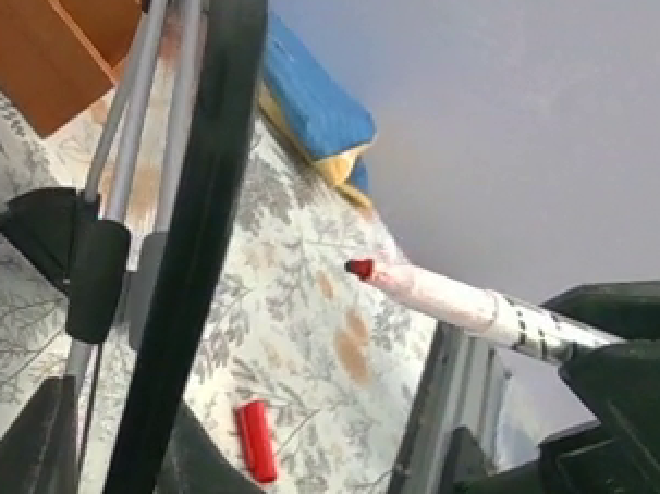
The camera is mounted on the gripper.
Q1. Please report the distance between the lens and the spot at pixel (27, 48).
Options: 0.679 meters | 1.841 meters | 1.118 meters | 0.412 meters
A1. 0.412 meters

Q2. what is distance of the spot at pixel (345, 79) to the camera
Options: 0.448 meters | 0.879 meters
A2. 0.879 meters

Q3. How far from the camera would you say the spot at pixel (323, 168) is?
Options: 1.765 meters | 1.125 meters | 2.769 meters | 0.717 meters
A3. 0.717 meters

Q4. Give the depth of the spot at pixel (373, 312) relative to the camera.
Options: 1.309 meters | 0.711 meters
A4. 0.711 meters

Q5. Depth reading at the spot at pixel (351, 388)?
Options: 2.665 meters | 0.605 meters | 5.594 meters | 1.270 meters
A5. 0.605 meters

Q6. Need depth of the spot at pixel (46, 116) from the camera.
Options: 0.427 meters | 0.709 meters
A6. 0.427 meters

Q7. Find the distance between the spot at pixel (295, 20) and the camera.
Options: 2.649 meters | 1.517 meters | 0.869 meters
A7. 0.869 meters

